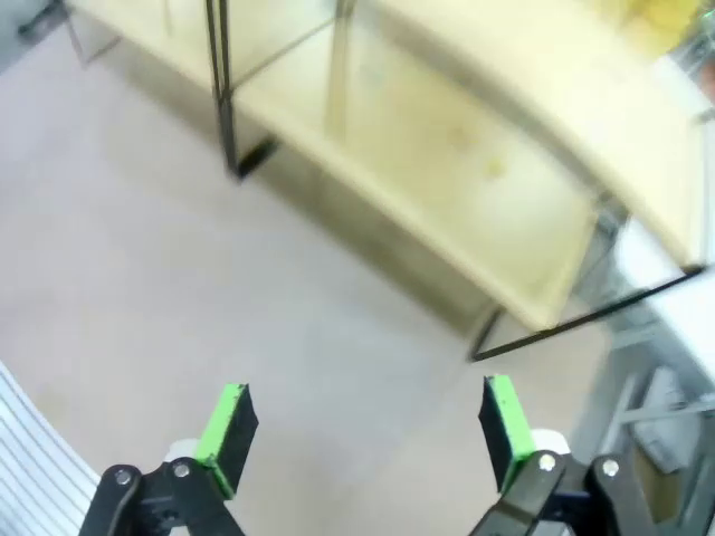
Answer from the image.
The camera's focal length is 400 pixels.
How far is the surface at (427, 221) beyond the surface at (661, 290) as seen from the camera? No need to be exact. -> 147 millimeters
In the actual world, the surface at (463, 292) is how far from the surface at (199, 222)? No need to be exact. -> 365 millimeters
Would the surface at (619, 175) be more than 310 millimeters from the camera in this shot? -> nope
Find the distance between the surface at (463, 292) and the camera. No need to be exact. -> 540 millimeters
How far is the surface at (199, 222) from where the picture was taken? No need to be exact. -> 494 millimeters
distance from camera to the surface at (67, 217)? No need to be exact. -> 458 millimeters
